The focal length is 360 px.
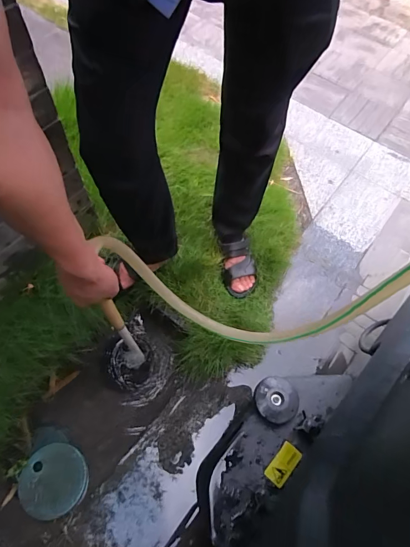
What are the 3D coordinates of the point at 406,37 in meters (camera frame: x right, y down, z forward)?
(0.988, -1.158, 1.738)

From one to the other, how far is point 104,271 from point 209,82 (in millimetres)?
1287

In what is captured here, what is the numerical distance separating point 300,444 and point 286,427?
0.041 m

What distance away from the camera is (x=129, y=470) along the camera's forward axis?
2.814ft

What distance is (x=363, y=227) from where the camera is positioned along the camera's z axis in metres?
1.224

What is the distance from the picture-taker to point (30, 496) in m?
0.793

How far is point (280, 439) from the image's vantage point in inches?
29.94

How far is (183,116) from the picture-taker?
4.421 feet

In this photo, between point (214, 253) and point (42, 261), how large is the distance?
460 millimetres

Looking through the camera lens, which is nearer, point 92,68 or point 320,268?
point 92,68

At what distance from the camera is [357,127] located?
4.745 feet

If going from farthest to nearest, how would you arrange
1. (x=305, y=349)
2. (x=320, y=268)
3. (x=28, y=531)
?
(x=320, y=268) → (x=305, y=349) → (x=28, y=531)

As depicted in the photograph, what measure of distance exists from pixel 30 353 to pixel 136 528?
46.0 centimetres

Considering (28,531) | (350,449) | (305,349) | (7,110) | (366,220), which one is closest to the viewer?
(7,110)

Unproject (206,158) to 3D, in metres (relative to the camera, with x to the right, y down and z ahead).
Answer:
(0.006, -0.401, 1.232)

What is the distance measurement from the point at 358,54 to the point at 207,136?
0.977 meters

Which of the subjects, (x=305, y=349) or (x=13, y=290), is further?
(x=305, y=349)

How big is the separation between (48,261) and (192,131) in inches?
28.73

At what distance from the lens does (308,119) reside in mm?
1446

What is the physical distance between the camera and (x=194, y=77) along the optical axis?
4.705 ft

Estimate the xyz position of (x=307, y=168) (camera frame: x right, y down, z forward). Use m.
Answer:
(0.384, -0.396, 1.334)

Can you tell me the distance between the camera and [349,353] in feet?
3.321

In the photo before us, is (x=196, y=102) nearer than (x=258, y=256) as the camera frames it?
No
